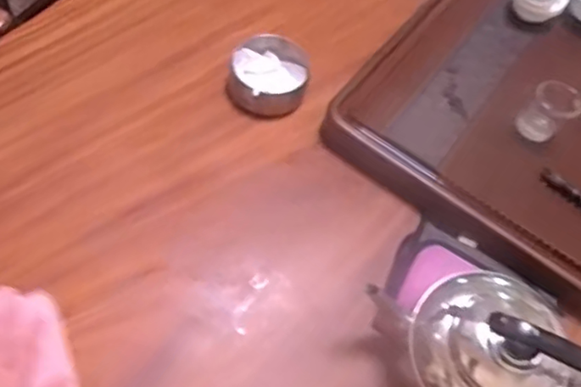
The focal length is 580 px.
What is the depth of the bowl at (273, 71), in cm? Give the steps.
Endpoints: (267, 34), (267, 119)
Real size ≈ 12.5 cm
Apparent size = 119 - 34 = 85 px
Distance from the camera = focal length × real size / apparent size = 580 × 12.5 / 85 = 85.3 cm
